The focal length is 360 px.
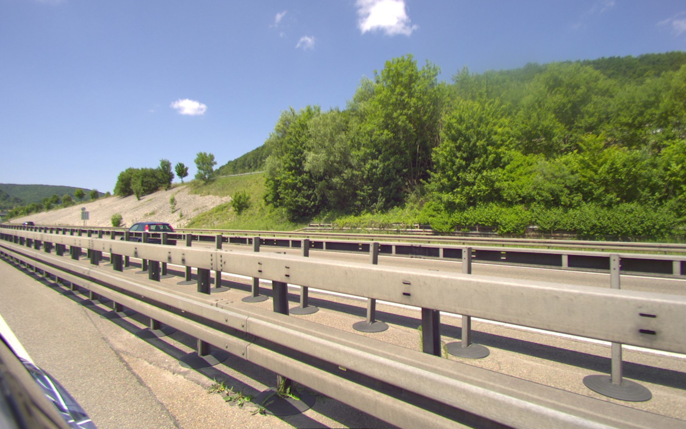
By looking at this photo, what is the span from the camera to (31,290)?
7.41 m

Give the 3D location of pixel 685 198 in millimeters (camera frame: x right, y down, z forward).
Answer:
(15783, -654, 16177)

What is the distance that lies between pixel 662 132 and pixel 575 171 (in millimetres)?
4084

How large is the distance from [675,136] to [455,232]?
38.2 ft

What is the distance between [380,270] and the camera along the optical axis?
35.1ft

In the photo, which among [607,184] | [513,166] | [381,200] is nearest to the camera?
[607,184]

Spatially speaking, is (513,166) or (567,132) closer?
(513,166)

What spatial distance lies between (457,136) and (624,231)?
10.3m

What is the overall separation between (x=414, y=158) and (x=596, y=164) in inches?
657

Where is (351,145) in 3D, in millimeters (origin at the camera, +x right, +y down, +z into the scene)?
(1251, -6197, 33536)

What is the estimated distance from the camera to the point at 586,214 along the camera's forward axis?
1805 cm

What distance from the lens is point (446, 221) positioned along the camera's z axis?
75.1 ft

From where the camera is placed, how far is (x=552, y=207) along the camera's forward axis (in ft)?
63.1

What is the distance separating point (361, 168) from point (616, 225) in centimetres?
1660

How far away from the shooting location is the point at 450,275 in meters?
9.76

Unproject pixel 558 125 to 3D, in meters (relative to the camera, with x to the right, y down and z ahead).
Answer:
(13.72, -5.28, 22.14)

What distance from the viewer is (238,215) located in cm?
4319

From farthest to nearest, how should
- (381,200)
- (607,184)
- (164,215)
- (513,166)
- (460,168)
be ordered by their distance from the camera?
(164,215)
(381,200)
(460,168)
(513,166)
(607,184)

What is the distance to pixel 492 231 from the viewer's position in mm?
21184

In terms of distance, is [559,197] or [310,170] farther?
[310,170]

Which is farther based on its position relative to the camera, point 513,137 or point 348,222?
point 348,222

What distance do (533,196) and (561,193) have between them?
1.61m

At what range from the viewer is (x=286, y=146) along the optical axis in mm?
33282
